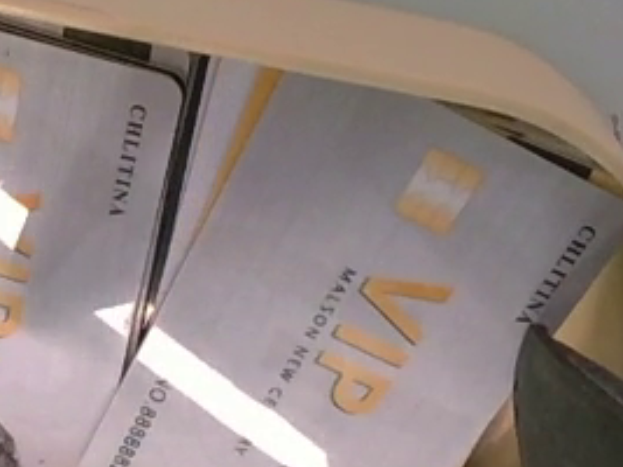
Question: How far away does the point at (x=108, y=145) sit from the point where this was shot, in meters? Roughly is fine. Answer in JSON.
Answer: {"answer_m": 0.15}

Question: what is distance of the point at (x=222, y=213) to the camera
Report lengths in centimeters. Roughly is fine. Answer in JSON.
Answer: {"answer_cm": 15}

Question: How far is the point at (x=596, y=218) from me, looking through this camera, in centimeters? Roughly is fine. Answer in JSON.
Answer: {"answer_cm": 14}

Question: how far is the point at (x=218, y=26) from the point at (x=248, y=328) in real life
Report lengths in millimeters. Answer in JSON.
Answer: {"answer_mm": 51}

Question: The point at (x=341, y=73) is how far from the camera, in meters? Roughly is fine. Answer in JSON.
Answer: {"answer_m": 0.12}

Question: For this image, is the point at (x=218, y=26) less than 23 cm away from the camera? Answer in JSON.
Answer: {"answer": true}

